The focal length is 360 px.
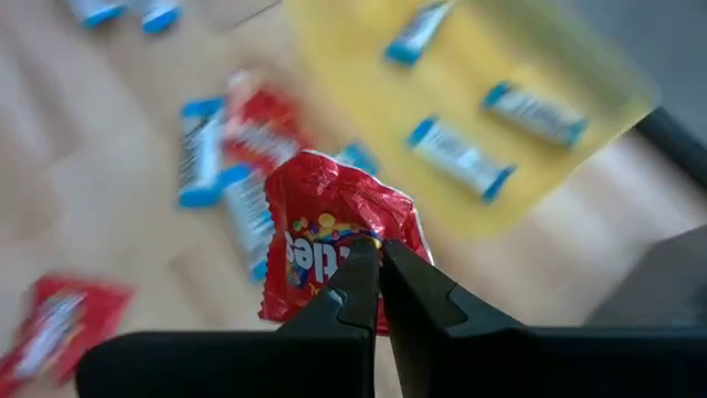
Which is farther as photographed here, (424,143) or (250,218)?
(424,143)

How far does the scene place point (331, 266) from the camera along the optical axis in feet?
0.394

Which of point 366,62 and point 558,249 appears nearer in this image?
point 558,249

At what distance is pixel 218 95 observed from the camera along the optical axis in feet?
1.069

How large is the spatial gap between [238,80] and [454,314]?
31.1cm

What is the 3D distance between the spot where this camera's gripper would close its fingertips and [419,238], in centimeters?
1.6

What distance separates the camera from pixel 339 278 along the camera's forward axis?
3.06 inches

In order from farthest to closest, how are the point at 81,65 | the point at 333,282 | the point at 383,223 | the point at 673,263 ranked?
the point at 81,65
the point at 673,263
the point at 383,223
the point at 333,282

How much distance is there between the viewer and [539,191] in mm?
315

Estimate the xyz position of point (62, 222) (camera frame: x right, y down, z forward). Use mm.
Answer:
(-228, 21, 282)

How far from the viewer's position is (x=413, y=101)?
1.102 ft

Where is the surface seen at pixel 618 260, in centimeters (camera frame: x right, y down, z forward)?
(22.5, 5.4, 29.9)

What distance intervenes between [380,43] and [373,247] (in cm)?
30.5

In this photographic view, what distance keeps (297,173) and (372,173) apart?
0.179 m

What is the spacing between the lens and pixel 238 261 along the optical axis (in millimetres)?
281

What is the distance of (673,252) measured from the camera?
275 millimetres

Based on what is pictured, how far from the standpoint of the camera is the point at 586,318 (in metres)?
0.282

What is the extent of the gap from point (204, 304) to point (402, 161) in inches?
7.70

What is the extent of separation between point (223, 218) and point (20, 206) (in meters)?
0.161

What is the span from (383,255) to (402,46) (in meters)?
0.291

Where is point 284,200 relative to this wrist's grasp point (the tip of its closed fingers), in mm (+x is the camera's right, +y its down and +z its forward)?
(-35, -17, 22)

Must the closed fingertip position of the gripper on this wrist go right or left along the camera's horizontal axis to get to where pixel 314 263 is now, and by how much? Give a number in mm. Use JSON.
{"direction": "left", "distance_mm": 23}

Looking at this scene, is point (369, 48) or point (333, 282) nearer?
point (333, 282)

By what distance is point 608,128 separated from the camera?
29.8cm

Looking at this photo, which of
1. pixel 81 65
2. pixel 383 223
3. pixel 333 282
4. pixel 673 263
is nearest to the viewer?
pixel 333 282

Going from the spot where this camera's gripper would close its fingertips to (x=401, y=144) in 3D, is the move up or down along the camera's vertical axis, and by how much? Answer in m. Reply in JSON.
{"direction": "up", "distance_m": 0.065}

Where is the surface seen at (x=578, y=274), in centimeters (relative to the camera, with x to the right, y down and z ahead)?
(18.7, 6.4, 29.4)
